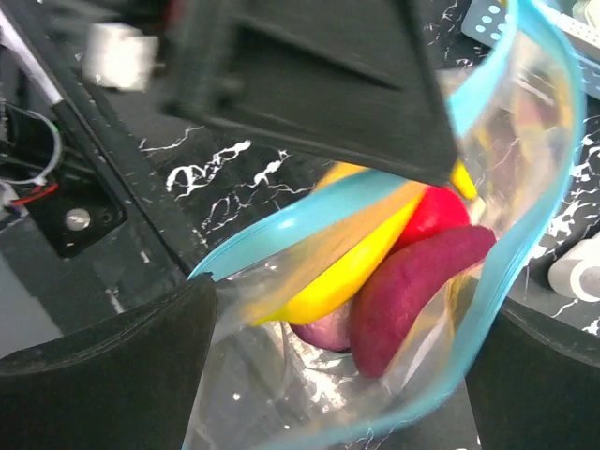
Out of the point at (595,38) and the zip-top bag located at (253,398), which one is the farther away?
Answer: zip-top bag located at (253,398)
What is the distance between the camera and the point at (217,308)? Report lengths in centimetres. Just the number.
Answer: 15
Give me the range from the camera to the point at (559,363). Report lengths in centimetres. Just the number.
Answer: 7
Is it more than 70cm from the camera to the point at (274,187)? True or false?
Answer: false
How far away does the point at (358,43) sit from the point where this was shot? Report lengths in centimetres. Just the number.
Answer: 10
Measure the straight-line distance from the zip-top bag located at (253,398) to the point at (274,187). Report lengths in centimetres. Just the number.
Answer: 19
